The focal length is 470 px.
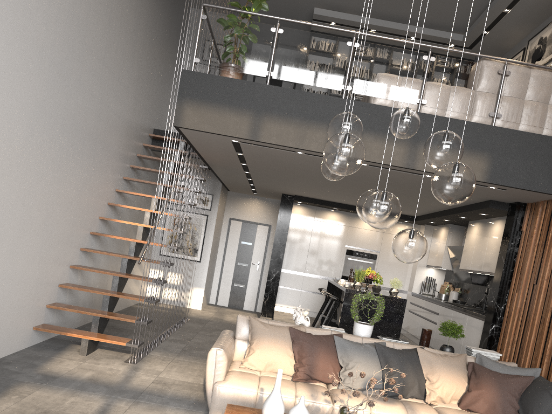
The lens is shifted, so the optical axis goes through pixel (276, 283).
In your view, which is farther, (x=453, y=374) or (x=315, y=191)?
(x=315, y=191)

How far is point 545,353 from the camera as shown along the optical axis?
195 inches

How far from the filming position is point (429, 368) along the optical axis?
14.9 feet

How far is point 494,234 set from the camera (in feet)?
22.4

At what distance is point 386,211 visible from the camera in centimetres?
283

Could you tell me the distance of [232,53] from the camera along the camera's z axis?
16.7 ft

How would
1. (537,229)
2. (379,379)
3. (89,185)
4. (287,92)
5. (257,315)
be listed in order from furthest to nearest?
(257,315)
(89,185)
(537,229)
(287,92)
(379,379)

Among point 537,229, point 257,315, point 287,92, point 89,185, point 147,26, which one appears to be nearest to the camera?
point 287,92

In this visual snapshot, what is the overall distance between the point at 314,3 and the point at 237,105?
15.5ft

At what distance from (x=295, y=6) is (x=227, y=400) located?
7.68 meters

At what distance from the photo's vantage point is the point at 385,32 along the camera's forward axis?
8.61 metres

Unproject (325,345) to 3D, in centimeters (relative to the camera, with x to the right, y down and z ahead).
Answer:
(48, 59, 451)

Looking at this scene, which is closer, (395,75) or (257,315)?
(395,75)

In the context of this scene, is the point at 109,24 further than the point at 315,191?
No

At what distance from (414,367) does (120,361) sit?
3161 millimetres

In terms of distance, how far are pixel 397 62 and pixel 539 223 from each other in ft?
8.19

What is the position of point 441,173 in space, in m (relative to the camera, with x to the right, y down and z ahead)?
(0.91, -0.61, 2.59)

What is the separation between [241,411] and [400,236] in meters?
1.66

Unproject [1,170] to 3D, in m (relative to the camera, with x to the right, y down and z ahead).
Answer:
(-2.42, -1.00, 4.15)

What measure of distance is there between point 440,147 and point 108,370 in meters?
3.82

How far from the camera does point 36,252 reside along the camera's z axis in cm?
502

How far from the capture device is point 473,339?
6494 mm

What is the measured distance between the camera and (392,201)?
2836 mm
